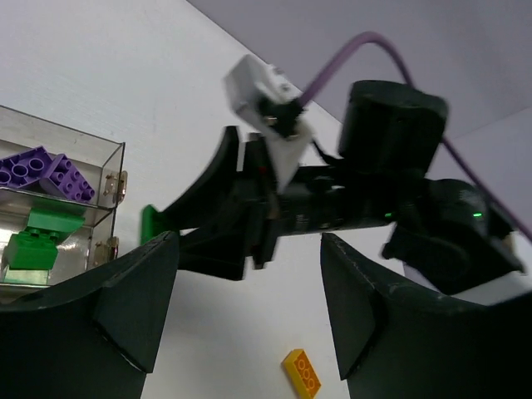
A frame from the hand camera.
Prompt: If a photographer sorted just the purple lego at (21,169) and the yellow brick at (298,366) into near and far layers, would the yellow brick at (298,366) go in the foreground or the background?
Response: The background

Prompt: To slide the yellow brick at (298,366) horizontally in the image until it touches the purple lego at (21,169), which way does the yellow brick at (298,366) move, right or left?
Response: Left

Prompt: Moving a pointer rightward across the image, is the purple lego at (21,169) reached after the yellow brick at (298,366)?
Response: No

